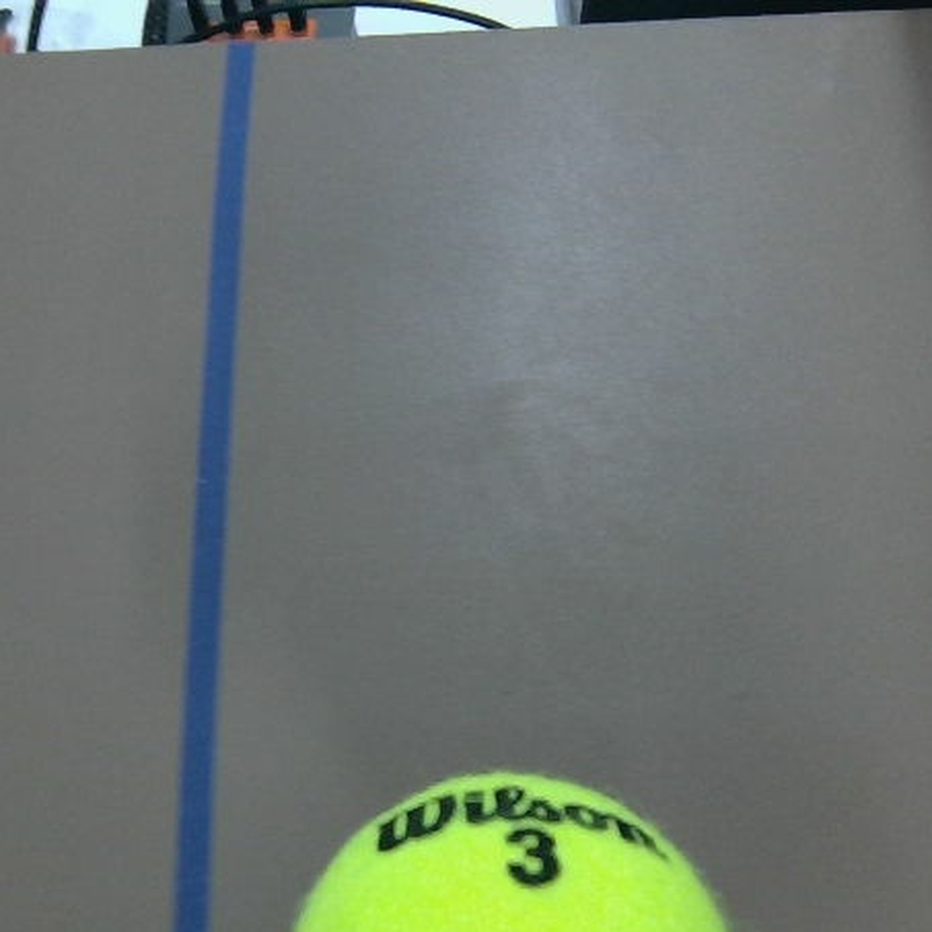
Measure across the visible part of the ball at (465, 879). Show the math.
Physical size ~ 5.6 cm
Edge pixels: (319, 879), (700, 879)
Size in the image = 700 - 319 = 381 px
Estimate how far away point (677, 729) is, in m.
0.282
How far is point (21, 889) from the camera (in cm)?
28.5
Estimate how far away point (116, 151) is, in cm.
35.8
